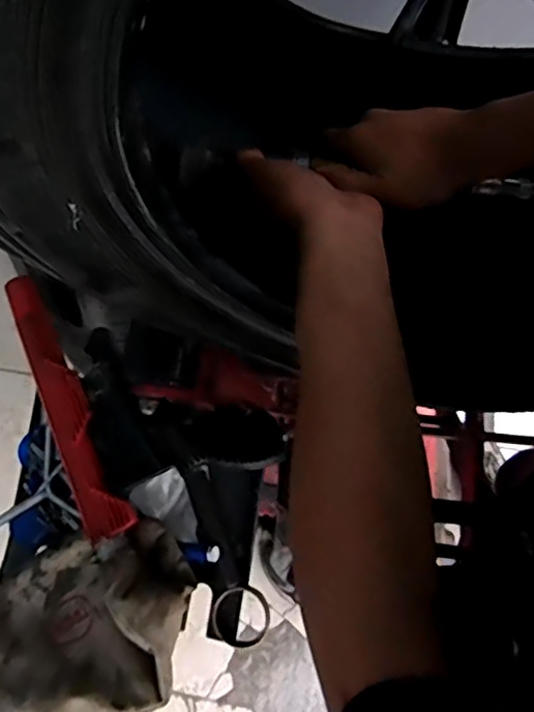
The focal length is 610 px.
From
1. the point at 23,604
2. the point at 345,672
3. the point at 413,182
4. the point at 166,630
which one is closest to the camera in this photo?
the point at 345,672

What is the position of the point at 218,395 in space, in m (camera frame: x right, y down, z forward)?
(-0.046, 0.036, 0.585)

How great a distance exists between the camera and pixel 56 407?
54.8cm

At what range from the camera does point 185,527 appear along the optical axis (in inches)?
23.68

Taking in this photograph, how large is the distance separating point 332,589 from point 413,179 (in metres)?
0.27

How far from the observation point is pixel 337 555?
0.35m

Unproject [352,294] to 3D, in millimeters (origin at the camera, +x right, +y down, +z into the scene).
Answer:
(51, -39, 378)

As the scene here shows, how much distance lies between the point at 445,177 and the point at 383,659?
305 millimetres

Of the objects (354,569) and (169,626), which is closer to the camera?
(354,569)

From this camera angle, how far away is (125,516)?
0.53 m

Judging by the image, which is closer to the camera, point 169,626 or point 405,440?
point 405,440

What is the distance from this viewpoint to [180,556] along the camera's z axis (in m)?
0.56

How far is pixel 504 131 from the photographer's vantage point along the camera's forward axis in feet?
1.40

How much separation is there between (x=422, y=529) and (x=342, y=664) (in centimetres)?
9.0

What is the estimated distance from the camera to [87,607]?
0.56m

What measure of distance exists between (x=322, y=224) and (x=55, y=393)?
0.30m

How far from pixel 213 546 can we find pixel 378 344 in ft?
0.93

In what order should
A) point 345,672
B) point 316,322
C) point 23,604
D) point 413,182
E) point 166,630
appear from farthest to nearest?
point 23,604
point 166,630
point 413,182
point 316,322
point 345,672

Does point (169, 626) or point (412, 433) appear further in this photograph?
point (169, 626)

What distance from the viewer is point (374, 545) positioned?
35.2 cm

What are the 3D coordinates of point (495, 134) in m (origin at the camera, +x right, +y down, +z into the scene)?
(0.157, -0.154, 0.426)

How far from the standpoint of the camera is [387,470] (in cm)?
36.8

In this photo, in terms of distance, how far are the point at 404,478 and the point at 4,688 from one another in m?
0.39
